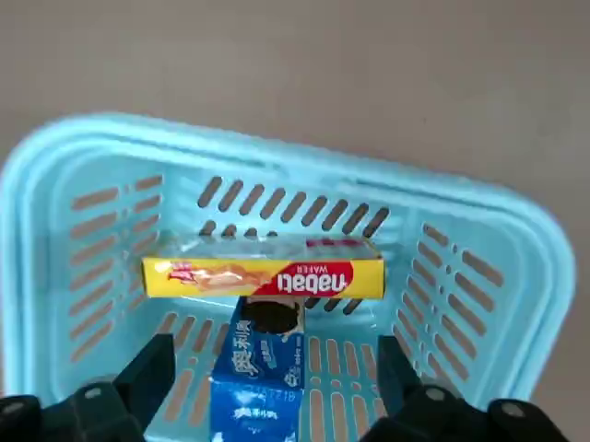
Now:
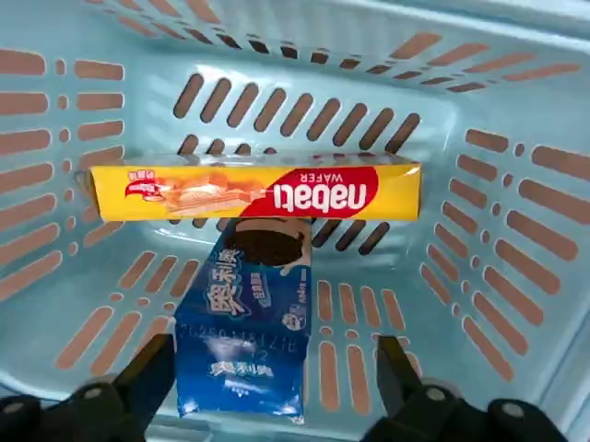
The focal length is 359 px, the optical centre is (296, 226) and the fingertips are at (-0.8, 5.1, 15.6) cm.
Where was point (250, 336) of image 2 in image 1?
[263, 390]
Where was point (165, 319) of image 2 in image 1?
[190, 372]
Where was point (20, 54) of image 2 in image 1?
[106, 189]
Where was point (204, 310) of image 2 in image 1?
[230, 372]
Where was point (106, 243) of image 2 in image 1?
[141, 308]
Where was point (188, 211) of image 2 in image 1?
[214, 291]
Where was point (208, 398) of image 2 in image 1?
[232, 434]
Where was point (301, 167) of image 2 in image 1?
[297, 260]
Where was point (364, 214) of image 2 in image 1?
[343, 294]
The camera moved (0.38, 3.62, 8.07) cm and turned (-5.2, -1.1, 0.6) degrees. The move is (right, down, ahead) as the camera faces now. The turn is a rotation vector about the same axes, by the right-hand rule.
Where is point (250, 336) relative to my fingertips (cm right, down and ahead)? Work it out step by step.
In image 1: (263, 390)
Lens distortion: small
With the camera's turn undone = (263, 390) rotated by (5.2, 1.1, -0.6) degrees = (272, 352)
Shift in x = 272 - 250 = 22 px
Pixels from centre = 272 - 296 = -24 px
Depth = (focal length * move right - pixels from centre * move ahead) / shift = (359 * 0.38 - (-24) * 8.07) / 22 = (136.42 - (-193.68)) / 22 = 330.1 / 22 = 15.0 cm
Right of the camera = (x - centre x) * depth / focal length = (250 - 296) * 15.0 / 359 = -1.9 cm
Down from the camera = (y - centre y) * depth / focal length = (336 - 226) * 15.0 / 359 = 4.6 cm
From the fingertips = (right, down, depth) - fingertips = (-1.9, 4.6, 15.0) - (-0.8, 5.1, 15.6) = (-1.1, -0.5, -0.6) cm
Between the fingers? yes
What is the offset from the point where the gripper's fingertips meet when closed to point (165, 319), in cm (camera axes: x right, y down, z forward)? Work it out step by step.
In image 1: (190, 372)
Lens distortion: small
With the camera's turn undone = (190, 372) rotated by (5.2, 1.1, -0.6) degrees = (202, 336)
Shift in x = 202 - 165 = 37 px
Pixels from centre = 202 - 296 = -94 px
Depth = (focal length * move right - pixels from centre * move ahead) / shift = (359 * 0.38 - (-94) * 8.07) / 37 = (136.42 - (-758.58)) / 37 = 895 / 37 = 24.2 cm
Right of the camera = (x - centre x) * depth / focal length = (165 - 296) * 24.2 / 359 = -8.8 cm
Down from the camera = (y - centre y) * depth / focal length = (319 - 226) * 24.2 / 359 = 6.3 cm
From the fingertips = (right, down, depth) - fingertips = (-8.8, 6.3, 24.2) - (-0.8, 5.1, 15.6) = (-8.0, 1.2, 8.6) cm
Between the fingers? no
